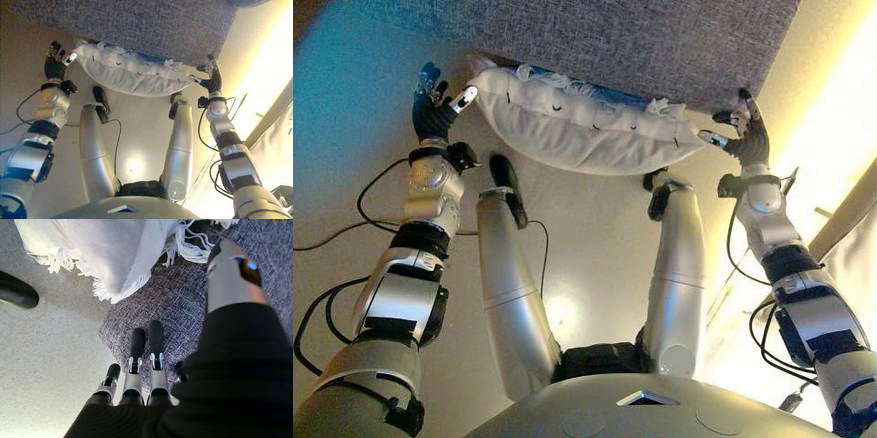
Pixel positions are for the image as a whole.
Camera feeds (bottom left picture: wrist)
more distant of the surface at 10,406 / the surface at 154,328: the surface at 10,406
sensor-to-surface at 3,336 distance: 349 millimeters
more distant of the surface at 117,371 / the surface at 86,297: the surface at 86,297
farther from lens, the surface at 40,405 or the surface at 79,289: the surface at 40,405
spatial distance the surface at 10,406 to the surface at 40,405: 76 millimeters
